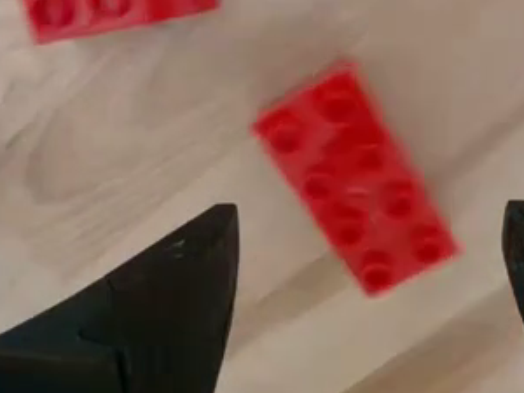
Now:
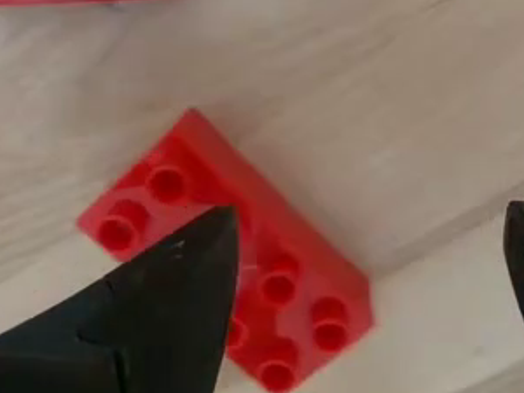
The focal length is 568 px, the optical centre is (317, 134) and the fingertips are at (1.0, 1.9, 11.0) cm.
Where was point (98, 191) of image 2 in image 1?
[173, 167]
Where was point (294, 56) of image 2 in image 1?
[309, 41]
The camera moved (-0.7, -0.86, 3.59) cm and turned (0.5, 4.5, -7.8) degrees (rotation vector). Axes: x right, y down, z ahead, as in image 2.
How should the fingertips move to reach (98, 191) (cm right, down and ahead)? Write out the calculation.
In image 1: (173, 167)
Lens distortion: small
Corrected for the turn = (173, 167) rotated by (-0.5, -4.5, 7.8) degrees = (121, 149)
Shift in y = 149 − 191 = -42 px
Pixels from centre = 149 − 134 = 15 px
Depth = (focal length × move down − pixels from centre × move ahead) ÷ shift = (568 × (-0.86) − 15 × 3.59) ÷ (-42) = (-488.48 − 53.85) ÷ (-42) = -542.33 ÷ (-42) = 12.9 cm
Right of the camera = (x − centre x) × depth ÷ focal length = (98 − 317) × 12.9 ÷ 568 = -5.0 cm
Down from the camera = (y − centre y) × depth ÷ focal length = (191 − 134) × 12.9 ÷ 568 = 1.3 cm
Offset = (right, down, depth) − fingertips = (-5.0, 1.3, 12.9) − (1.0, 1.9, 11.0) = (-6.0, -0.6, 1.9) cm
Would closing now pinch that exact spot? no
